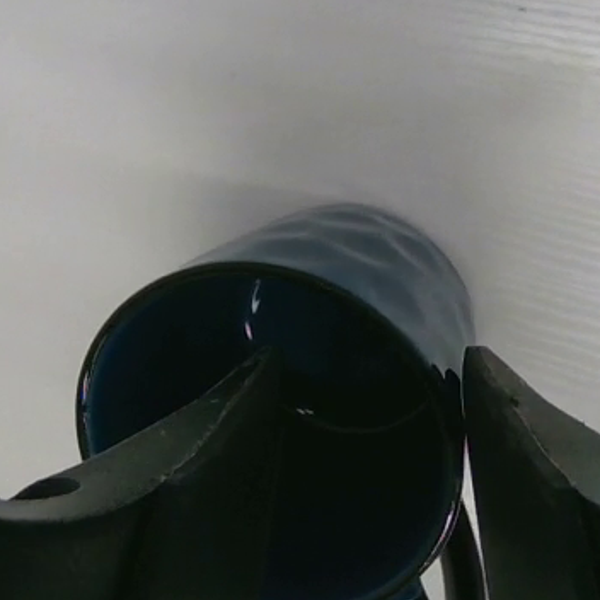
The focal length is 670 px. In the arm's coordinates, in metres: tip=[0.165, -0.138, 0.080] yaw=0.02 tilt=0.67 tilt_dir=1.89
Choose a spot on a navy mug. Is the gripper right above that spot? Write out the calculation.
Navy mug: at (357, 263)
Spot straight below the gripper: (427, 278)
Offset right in the picture ≈ -0.010 m
Offset up in the picture ≈ 0.017 m
Picture right, in the arm's axes = (cos(yaw), sin(yaw)) = (cos(0.02), sin(0.02)) = (1.000, 0.020)
Picture up, in the arm's axes = (-sin(yaw), cos(yaw)) = (-0.020, 1.000)
Move = offset right × picture right + offset up × picture up = -0.010 × (1.000, 0.020) + 0.017 × (-0.020, 1.000) = (-0.010, 0.017) m
New position = tip + move = (0.165, -0.138) + (-0.010, 0.017) = (0.155, -0.121) m
Length of the move = √((-0.010)² + 0.017²) = 0.01972 m
Lined up (within 0.02 m)? 0.01972 < 0.02, so yes
